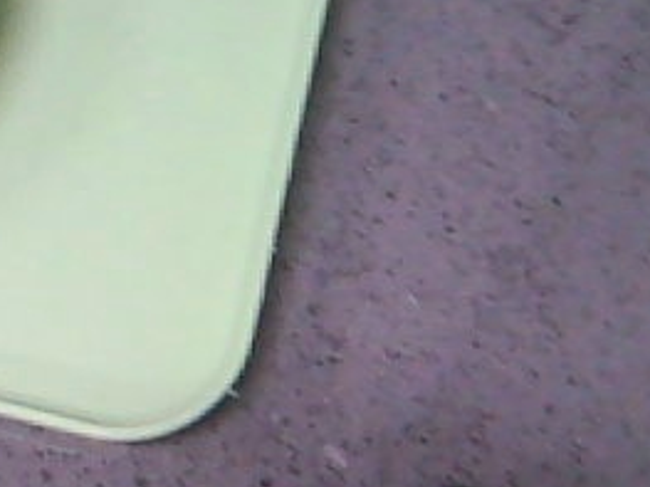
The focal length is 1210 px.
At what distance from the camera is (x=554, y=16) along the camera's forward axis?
38.0 centimetres

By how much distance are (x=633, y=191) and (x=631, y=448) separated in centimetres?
7.4

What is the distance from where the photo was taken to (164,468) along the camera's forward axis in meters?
0.310

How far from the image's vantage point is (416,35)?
1.220ft

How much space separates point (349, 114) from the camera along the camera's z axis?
1.176 ft

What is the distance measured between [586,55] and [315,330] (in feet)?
0.393

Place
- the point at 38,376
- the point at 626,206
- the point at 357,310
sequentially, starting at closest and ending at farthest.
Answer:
1. the point at 38,376
2. the point at 357,310
3. the point at 626,206

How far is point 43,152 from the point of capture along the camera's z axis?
33.9 cm

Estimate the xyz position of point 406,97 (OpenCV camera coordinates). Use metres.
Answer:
(0.023, -0.042, 0.363)

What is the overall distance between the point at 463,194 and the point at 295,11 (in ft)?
0.243

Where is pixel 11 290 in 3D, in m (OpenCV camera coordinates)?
(-0.084, 0.013, 0.321)

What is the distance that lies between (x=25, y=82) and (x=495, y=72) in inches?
5.41

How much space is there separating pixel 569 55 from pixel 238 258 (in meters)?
0.120

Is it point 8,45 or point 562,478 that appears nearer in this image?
point 562,478

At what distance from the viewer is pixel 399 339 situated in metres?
0.332

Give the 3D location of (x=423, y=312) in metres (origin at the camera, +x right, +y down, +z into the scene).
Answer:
(0.026, 0.019, 0.336)

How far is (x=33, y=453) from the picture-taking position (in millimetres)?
306

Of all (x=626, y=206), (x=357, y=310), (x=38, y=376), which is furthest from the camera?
(x=626, y=206)

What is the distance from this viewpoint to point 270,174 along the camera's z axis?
0.338 meters

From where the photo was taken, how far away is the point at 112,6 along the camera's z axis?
361mm

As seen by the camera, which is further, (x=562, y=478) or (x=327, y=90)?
(x=327, y=90)

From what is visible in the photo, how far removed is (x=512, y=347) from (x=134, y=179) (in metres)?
0.112
